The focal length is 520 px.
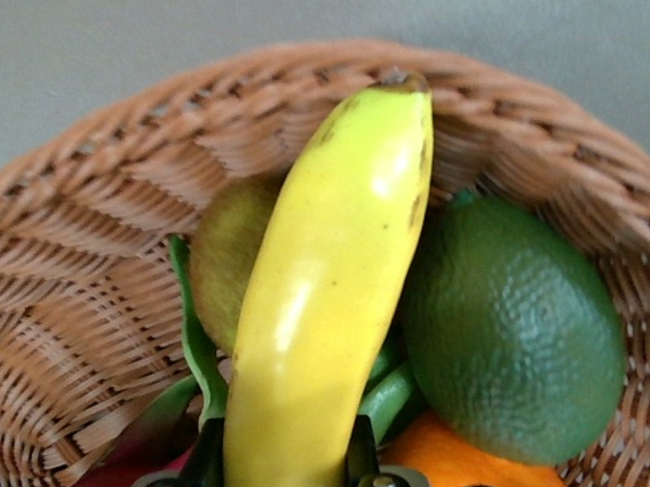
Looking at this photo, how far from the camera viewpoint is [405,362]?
0.172 m

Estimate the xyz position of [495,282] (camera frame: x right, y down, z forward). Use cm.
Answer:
(4.9, 1.1, 14.8)

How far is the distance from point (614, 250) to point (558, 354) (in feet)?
0.120

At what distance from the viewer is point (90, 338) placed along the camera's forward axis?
0.737 ft

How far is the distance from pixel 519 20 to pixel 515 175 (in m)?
0.073

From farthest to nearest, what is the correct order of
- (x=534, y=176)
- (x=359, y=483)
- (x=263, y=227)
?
(x=263, y=227), (x=534, y=176), (x=359, y=483)

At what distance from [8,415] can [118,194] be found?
0.465ft

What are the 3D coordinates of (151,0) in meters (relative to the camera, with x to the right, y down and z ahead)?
(-0.067, -0.093, 0.199)

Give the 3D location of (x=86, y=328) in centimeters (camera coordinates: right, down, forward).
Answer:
(-10.5, 3.8, 22.4)

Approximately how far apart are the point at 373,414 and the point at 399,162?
8.7cm

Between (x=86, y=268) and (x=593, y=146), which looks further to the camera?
(x=86, y=268)

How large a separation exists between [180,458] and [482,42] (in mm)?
187

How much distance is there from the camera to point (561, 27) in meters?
0.190

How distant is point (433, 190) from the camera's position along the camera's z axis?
17.9cm

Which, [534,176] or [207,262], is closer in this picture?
[534,176]

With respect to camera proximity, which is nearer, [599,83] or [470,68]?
[470,68]

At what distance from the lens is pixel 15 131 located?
21.5cm

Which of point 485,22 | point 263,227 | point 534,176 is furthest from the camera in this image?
point 485,22

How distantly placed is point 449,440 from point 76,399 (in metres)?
0.168

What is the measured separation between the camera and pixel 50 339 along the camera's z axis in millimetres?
225

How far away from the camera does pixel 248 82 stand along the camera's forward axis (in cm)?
13.8

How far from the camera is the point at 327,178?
0.397 feet

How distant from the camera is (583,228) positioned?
0.509ft
